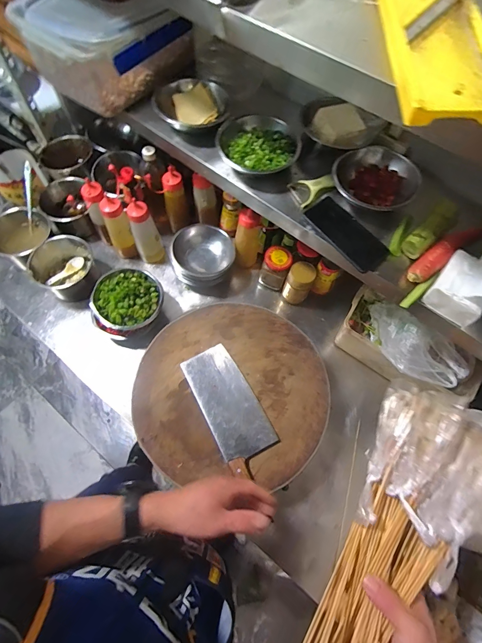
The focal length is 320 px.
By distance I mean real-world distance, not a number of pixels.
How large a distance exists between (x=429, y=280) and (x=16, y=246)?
1024 mm

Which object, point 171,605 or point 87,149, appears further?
point 87,149

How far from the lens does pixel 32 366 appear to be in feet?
5.183

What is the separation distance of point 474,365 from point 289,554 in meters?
0.567

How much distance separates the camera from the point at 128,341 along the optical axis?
0.795m

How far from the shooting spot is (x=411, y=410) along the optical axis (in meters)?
0.443

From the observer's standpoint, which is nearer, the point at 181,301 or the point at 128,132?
the point at 181,301

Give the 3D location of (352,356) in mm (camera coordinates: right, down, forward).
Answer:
(292, 93, 851)

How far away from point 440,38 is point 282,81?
1.804 feet

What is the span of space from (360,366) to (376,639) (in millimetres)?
557

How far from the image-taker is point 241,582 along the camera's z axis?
107.9 centimetres

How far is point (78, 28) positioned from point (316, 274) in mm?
730

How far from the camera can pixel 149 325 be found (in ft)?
2.619

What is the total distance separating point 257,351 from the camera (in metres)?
0.734

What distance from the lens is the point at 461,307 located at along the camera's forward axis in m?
0.528

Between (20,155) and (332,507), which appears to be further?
(20,155)

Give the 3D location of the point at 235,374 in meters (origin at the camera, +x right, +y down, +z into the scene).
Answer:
(-0.012, 0.116, 0.712)

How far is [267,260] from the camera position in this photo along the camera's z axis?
82.8 cm

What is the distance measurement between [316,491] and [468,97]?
2.319 ft

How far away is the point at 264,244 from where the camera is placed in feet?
3.002

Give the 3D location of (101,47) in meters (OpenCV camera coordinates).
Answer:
(-0.264, -0.515, 0.612)

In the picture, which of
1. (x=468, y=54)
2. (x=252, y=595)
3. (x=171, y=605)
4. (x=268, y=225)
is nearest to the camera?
(x=468, y=54)

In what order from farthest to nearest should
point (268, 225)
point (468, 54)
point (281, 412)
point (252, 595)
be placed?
point (252, 595) → point (268, 225) → point (281, 412) → point (468, 54)
